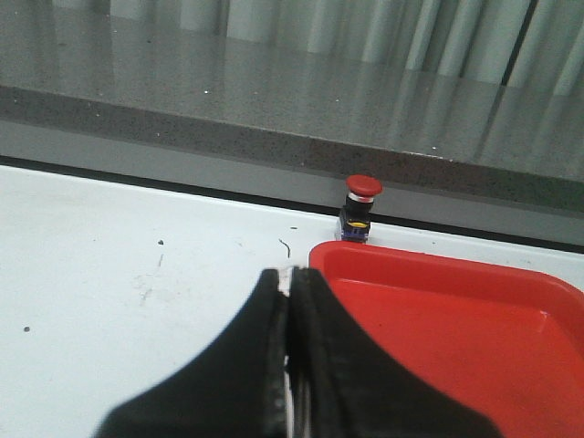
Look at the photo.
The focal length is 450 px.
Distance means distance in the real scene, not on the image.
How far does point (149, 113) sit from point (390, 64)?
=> 0.802 meters
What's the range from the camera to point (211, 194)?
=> 0.553 meters
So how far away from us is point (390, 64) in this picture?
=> 1.147 meters
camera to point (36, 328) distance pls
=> 0.321 meters
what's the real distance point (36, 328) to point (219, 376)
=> 0.313 meters
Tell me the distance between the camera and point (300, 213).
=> 0.549 meters
